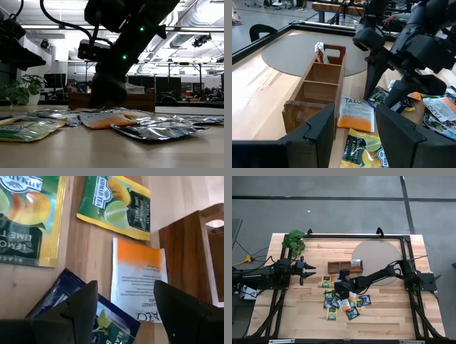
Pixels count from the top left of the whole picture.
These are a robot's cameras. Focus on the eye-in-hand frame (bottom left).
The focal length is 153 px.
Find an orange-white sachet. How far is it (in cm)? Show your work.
Location: (138, 281)
Edge pixels: (136, 244), (136, 319)
Span in pixels = 319 - 244 = 75 px
Physical span ~ 7.0 cm
Distance from the camera = focal length * physical span / span in pixels = 153 * 7.0 / 75 = 14.3 cm
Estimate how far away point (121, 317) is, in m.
0.12
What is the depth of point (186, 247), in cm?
14.5
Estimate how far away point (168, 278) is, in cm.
16.3
